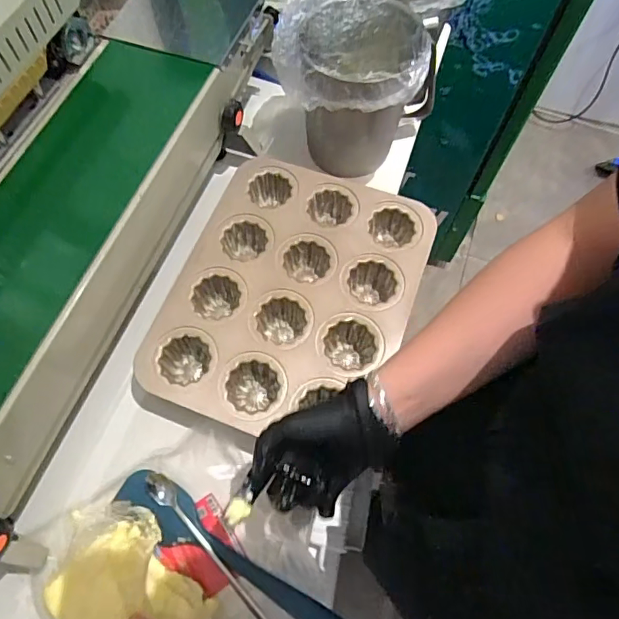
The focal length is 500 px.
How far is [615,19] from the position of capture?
4.342 feet

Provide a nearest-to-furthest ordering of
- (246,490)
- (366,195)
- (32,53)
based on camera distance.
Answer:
1. (246,490)
2. (32,53)
3. (366,195)

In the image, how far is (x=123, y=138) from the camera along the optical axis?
1.956 ft

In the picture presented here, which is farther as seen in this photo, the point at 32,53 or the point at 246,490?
the point at 32,53

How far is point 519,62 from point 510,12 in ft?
0.329

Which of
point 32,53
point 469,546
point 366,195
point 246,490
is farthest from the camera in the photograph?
point 366,195

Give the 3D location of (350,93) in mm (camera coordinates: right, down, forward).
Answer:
(43, -227, 517)

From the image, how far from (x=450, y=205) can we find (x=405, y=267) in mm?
701

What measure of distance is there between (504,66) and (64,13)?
68.7 centimetres

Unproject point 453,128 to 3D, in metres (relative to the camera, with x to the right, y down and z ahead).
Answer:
(0.285, -0.360, 0.990)

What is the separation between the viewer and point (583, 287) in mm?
371

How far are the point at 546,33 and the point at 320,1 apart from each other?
1.451 ft

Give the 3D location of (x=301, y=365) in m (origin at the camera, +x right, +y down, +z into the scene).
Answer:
(-0.009, 0.057, 0.514)

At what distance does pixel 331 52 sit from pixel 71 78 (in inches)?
11.53

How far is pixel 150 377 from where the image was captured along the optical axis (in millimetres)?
507

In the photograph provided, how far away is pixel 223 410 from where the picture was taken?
0.494m

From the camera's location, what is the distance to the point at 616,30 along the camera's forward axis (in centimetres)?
134.4

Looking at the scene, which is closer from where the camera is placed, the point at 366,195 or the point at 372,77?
the point at 372,77

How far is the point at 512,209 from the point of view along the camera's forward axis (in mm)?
1555

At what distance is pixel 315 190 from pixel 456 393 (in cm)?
31.0

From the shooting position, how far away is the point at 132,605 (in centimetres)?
41.2

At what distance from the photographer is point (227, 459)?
0.520 m

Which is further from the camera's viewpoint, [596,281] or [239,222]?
[239,222]
